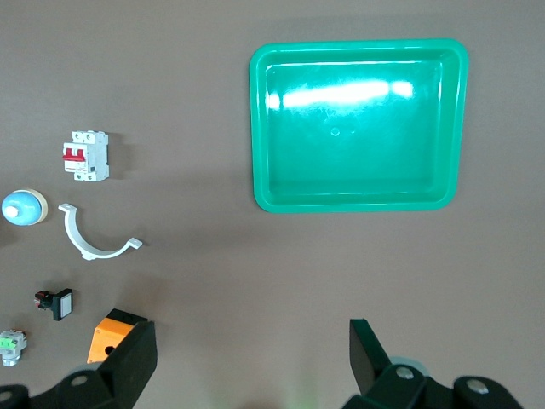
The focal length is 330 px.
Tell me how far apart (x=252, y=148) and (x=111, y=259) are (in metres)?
0.335

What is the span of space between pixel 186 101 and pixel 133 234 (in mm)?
255

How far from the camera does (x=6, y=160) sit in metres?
0.568

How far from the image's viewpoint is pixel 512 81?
522 mm

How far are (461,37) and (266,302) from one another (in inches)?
21.73

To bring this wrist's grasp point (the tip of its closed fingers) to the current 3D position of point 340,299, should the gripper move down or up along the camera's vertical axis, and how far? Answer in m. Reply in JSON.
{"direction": "down", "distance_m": 0.115}

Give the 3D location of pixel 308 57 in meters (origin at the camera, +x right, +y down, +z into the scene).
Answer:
(0.053, -0.231, 0.511)

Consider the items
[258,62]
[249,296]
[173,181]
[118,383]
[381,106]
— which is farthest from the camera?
[249,296]

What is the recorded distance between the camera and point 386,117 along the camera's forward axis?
539 mm

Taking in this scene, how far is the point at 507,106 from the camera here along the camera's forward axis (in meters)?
0.531

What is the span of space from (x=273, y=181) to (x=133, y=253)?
29.1cm

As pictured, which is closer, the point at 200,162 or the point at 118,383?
the point at 118,383

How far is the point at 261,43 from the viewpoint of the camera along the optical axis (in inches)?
20.39

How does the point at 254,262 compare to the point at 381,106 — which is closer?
the point at 381,106

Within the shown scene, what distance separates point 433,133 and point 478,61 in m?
0.126

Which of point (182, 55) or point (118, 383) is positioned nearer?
point (118, 383)

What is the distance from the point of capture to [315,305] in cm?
61.7

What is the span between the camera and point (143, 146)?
1.833 feet

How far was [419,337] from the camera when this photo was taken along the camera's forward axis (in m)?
0.628

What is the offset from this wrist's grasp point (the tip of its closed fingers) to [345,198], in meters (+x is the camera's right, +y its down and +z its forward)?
(0.130, -0.071, 0.392)

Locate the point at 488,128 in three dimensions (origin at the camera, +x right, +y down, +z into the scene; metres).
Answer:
(0.353, -0.128, 0.539)

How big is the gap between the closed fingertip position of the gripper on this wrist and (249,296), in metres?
0.467

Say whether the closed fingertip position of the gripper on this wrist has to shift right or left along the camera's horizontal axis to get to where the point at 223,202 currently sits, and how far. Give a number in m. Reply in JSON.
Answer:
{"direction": "left", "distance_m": 0.078}

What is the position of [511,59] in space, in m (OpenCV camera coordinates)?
(0.374, -0.231, 0.515)

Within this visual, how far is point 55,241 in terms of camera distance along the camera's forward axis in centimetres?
60.0

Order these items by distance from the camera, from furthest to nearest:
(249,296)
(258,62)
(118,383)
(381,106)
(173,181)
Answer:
(249,296) > (173,181) > (381,106) > (258,62) > (118,383)

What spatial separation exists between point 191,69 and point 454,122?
1.399ft
